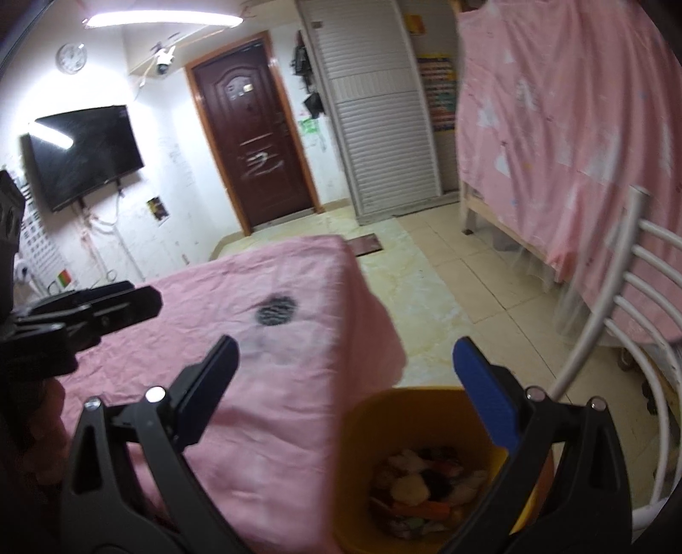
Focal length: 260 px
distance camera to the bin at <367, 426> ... 0.27 meters
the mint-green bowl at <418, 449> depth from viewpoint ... not visible
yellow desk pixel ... not in this picture
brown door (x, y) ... <256, 149>
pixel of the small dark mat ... <367, 245>
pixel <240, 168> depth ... 2.33 meters
